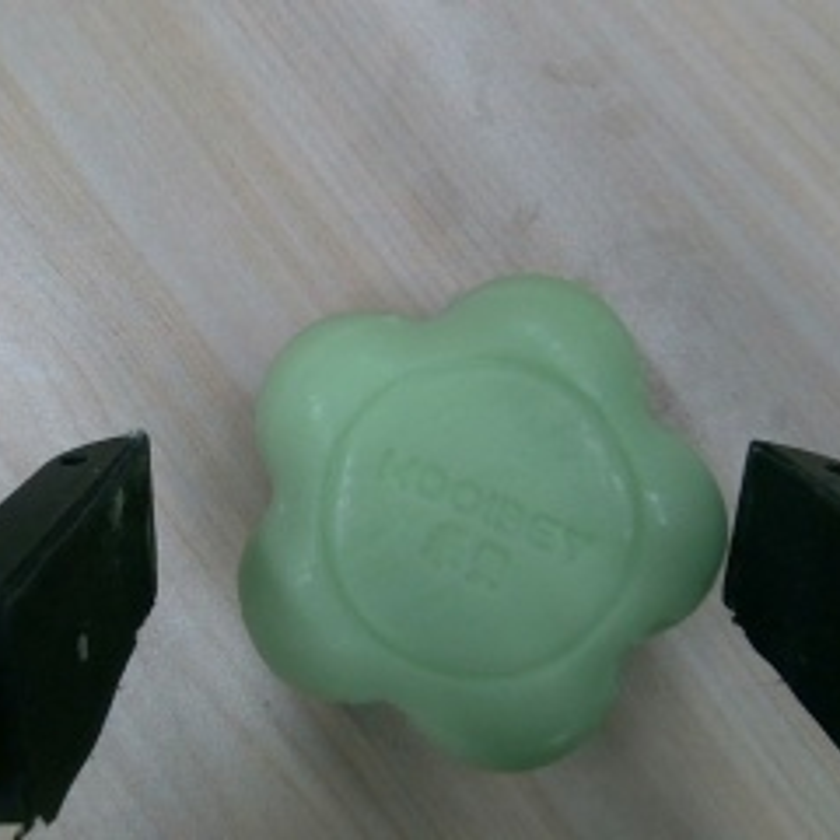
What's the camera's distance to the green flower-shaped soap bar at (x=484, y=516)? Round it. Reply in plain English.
The green flower-shaped soap bar at (x=484, y=516) sits 9 centimeters from the camera.

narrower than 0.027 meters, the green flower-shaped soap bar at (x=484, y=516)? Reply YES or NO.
NO

